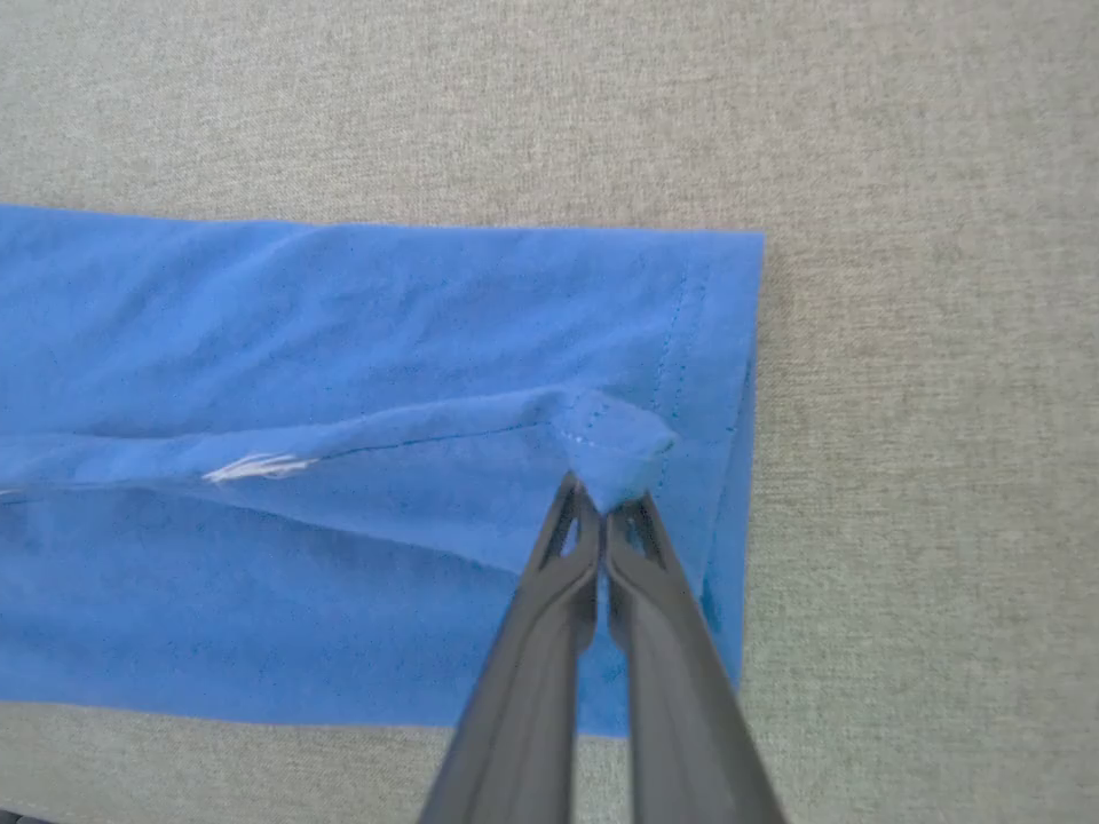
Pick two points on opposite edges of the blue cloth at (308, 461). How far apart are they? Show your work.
Real span ≈ 13.4 cm
Edges: (299, 722), (317, 226)
Span in pixels = sqrt((317 - 299)^2 + (722 - 226)^2) = 496 px
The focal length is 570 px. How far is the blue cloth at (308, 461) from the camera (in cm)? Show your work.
Depth = focal length * real span / span in pixels = 570 * 13.4 / 496 = 15.4 cm
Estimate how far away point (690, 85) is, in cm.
15.4
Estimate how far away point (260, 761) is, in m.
0.166
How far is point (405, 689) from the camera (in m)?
0.146
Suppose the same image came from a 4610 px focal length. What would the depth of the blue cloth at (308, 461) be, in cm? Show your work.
Depth = focal length * real span / span in pixels = 4610 * 13.4 / 496 = 124.5 cm
